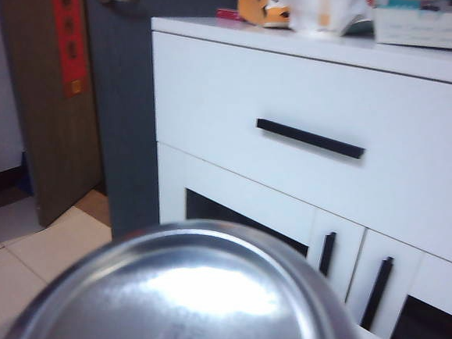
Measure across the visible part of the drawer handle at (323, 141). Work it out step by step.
True span ≈ 14.3 cm
Edge pixels: (257, 122), (363, 154)
Span in pixels = √((363 − 257)² + (154 − 122)²) = 111 px
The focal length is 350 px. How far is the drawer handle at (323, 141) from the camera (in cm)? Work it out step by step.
Distance from the camera = focal length × true span / span in pixels = 350 × 14.3 / 111 = 45.1 cm
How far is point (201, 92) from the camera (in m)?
0.524
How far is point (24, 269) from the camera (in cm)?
151.3
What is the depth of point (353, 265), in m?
0.474
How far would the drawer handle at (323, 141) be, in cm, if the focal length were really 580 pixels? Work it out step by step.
Distance from the camera = focal length × true span / span in pixels = 580 × 14.3 / 111 = 74.7 cm
